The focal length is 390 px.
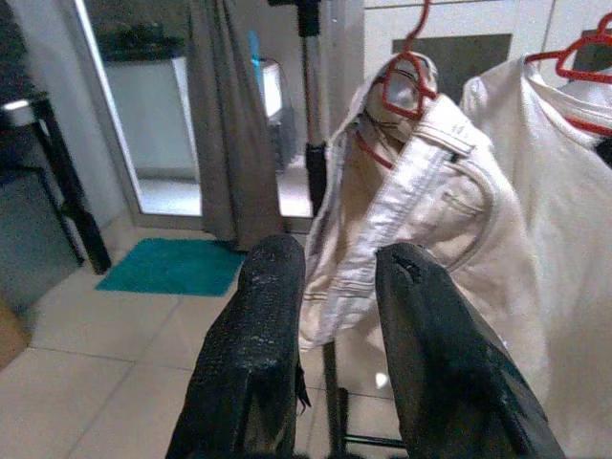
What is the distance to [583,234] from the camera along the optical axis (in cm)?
40.1

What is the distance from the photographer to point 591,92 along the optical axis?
409 mm

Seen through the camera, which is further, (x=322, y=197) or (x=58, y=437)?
(x=58, y=437)

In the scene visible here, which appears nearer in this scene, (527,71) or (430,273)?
(430,273)

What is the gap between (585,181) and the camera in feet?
1.28

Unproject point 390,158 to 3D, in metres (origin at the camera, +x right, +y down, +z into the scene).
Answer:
(0.091, -0.082, 0.438)

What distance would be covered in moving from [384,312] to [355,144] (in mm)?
385

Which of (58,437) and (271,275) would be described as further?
(58,437)

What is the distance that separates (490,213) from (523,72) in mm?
188

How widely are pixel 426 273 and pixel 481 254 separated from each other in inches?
12.75

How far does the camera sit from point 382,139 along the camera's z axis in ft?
1.46

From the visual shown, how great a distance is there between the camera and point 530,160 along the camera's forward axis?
43.1 centimetres

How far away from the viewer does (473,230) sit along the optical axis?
36.2cm

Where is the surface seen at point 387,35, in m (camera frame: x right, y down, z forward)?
(0.163, -0.411, 0.810)

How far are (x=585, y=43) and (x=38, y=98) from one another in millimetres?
1312

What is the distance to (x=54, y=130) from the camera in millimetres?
1179

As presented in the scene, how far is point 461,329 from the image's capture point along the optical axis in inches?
2.55

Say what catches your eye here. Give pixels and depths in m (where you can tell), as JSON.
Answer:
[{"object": "grey curtain", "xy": [230, 124], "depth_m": 1.168}, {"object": "red hanger", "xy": [395, 81]}, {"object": "jeans", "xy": [410, 201], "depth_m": 0.350}]
